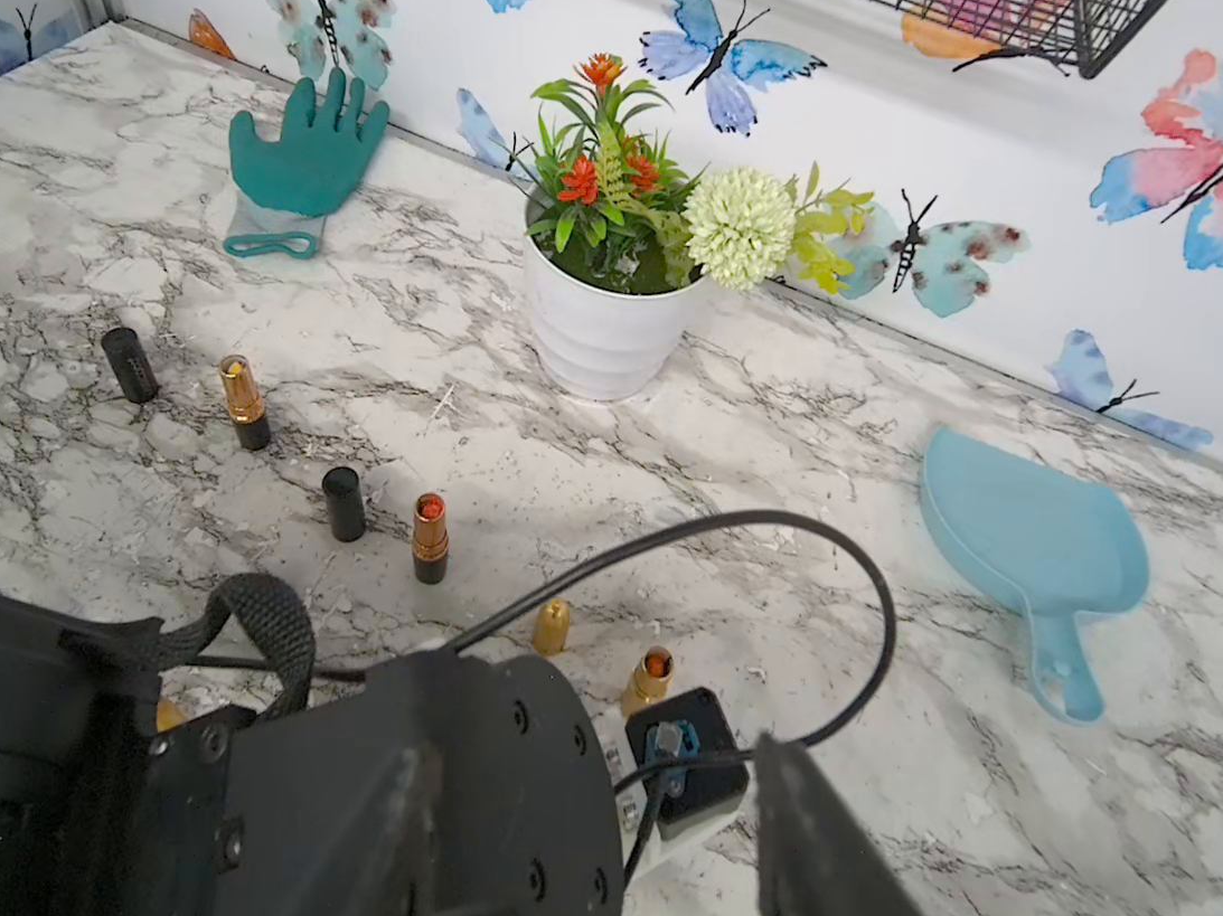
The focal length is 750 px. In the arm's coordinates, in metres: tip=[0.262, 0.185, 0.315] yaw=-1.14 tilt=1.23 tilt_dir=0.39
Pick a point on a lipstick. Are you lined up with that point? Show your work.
Lipstick: at (245, 402)
Spot straight below the gripper: (539, 890)
Gap right in the picture ≈ -0.165 m
Gap up in the picture ≈ 0.257 m
Picture right, in the arm's axes = (cos(yaw), sin(yaw)) = (cos(-1.14), sin(-1.14)) = (0.418, -0.909)
Picture up, in the arm's axes = (-sin(yaw), cos(yaw)) = (0.909, 0.418)
Move = gap right × picture right + gap up × picture up = -0.165 × (0.418, -0.909) + 0.257 × (0.909, 0.418) = (0.165, 0.257) m
New position = tip + move = (0.262, 0.185) + (0.165, 0.257) = (0.427, 0.442) m
Distance to move = √(0.165² + 0.257²) = 0.305 m
Lined up (within 0.02 m)? 0.305 ≥ 0.02, so no
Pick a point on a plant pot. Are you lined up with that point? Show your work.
Plant pot: at (603, 336)
Spot straight below the gripper: (539, 890)
Gap right in the picture ≈ 0.042 m
Gap up in the picture ≈ 0.301 m
Picture right, in the arm's axes = (cos(yaw), sin(yaw)) = (cos(-1.14), sin(-1.14)) = (0.418, -0.909)
Picture up, in the arm's axes = (-sin(yaw), cos(yaw)) = (0.909, 0.418)
Move = gap right × picture right + gap up × picture up = 0.042 × (0.418, -0.909) + 0.301 × (0.909, 0.418) = (0.291, 0.088) m
New position = tip + move = (0.262, 0.185) + (0.291, 0.088) = (0.553, 0.273) m
Distance to move = √(0.291² + 0.088²) = 0.304 m
Lined up (within 0.02 m)? 0.304 ≥ 0.02, so no
